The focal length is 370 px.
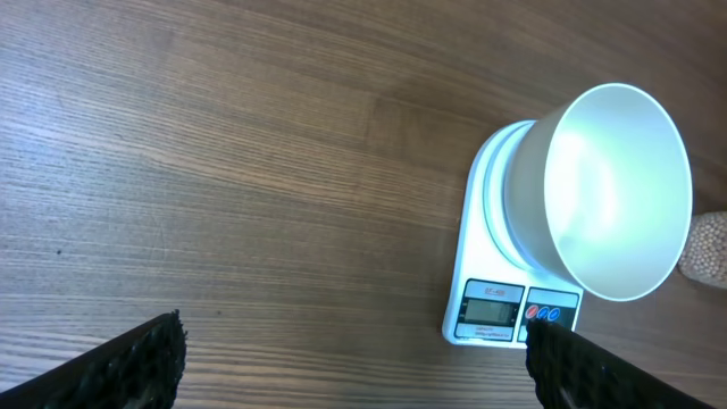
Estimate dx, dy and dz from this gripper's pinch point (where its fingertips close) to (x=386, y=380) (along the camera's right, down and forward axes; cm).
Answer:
(2.0, 11.7, 22.2)

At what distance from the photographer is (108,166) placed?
0.817 feet

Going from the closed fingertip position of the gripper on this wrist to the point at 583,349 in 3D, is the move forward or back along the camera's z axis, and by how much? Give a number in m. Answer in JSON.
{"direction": "back", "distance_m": 0.018}

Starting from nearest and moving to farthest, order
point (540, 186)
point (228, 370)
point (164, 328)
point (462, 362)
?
point (164, 328)
point (540, 186)
point (228, 370)
point (462, 362)

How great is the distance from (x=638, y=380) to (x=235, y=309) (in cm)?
26.0

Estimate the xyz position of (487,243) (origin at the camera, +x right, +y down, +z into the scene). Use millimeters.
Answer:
(110, 34, 328)

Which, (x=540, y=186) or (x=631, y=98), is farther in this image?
(x=631, y=98)

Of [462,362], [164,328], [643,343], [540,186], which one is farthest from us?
[643,343]

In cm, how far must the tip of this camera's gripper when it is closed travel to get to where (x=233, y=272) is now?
20.6

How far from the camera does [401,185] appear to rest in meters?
0.326

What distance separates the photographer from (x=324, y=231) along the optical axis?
0.986ft

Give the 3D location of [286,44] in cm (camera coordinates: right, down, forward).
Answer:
(-6.2, -12.9, 29.3)

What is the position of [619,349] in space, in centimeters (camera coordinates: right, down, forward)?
(29.3, 16.4, 41.8)

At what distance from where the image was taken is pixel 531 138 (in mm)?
280

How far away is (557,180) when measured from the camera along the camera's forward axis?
340 mm

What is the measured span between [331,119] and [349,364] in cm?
20.3

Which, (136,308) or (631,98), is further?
(631,98)

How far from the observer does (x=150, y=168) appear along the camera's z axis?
0.258 meters

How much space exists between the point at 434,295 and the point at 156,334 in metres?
0.280

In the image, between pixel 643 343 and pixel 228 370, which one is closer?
pixel 228 370

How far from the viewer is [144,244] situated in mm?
256

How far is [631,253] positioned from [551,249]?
4.88 inches

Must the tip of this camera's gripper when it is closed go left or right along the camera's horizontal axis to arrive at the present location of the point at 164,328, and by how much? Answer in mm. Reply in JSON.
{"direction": "left", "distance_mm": 46}

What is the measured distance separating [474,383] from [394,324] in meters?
0.106

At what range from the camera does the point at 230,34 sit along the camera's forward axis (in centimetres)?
27.9

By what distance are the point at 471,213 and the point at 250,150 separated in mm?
194

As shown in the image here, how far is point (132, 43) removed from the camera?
0.838 feet
